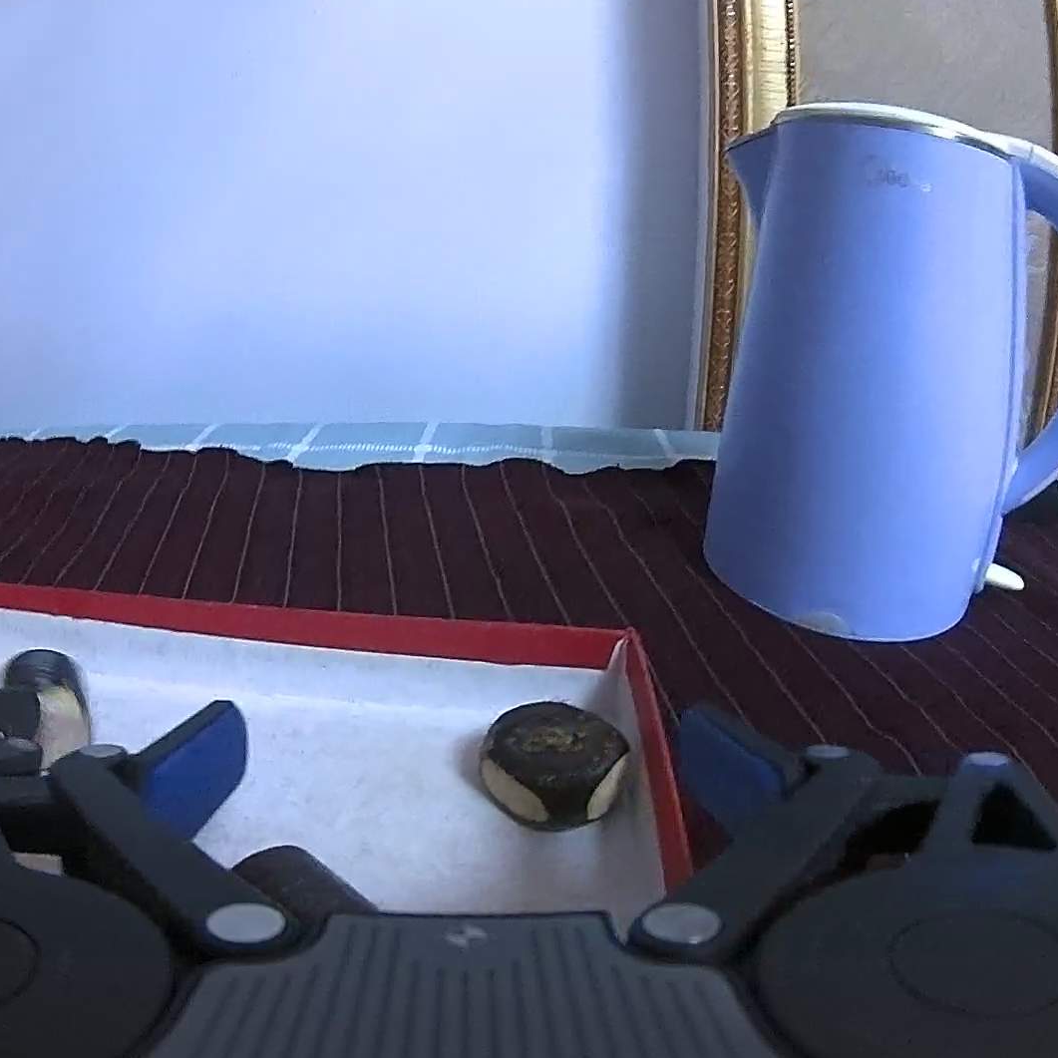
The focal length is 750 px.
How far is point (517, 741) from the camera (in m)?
0.210
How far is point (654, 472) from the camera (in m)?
0.471
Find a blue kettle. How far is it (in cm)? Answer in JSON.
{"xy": [869, 461], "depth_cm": 28.2}
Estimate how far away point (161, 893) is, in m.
0.060
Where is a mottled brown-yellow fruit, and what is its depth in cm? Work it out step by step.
Position in the image: (552, 762)
Endpoints: (482, 743), (619, 789)
Apparent size = sqrt((619 - 482)^2 + (789 - 743)^2) = 145 px
Physical size ≈ 4.2 cm
Depth = focal length * physical size / apparent size = 750 * 4.2 / 145 = 21.7 cm
